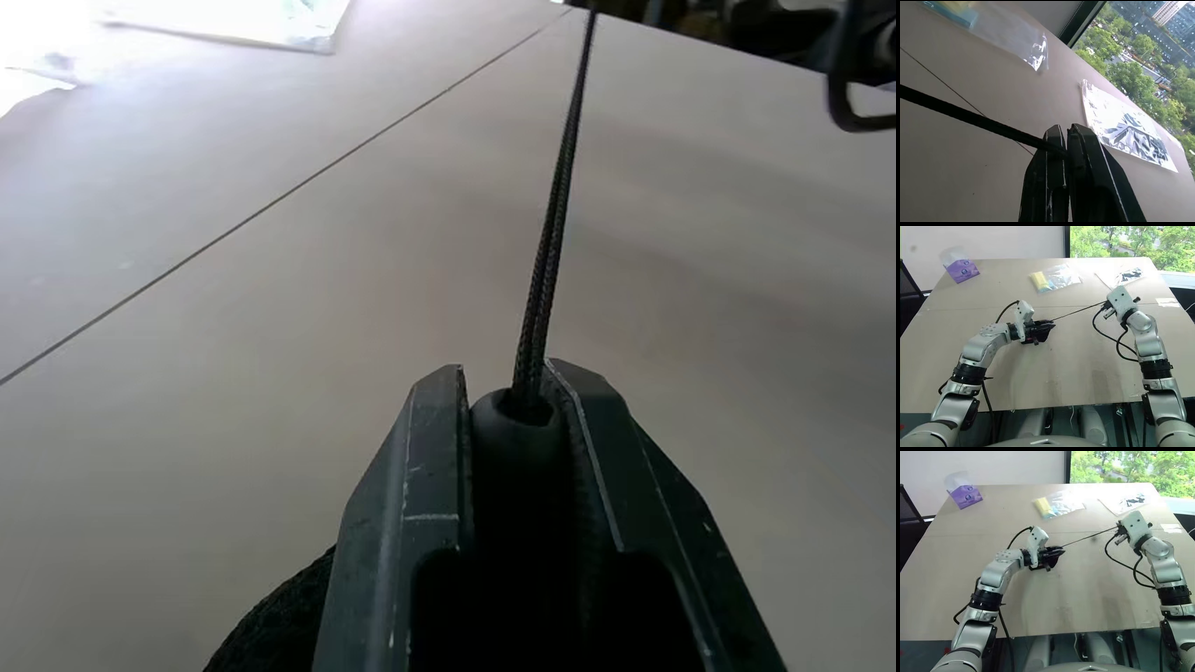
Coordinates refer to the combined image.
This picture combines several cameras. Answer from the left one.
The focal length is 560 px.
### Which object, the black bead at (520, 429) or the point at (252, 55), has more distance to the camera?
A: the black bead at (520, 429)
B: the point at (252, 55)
B

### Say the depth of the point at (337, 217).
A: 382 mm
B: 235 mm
B

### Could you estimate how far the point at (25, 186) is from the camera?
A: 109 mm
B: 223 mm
B

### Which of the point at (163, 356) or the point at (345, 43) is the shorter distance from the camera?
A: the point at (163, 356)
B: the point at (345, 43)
A

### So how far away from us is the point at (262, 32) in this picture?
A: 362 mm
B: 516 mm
A

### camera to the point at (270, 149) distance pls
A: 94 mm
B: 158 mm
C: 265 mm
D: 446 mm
C

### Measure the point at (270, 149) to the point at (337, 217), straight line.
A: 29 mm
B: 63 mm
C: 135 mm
B

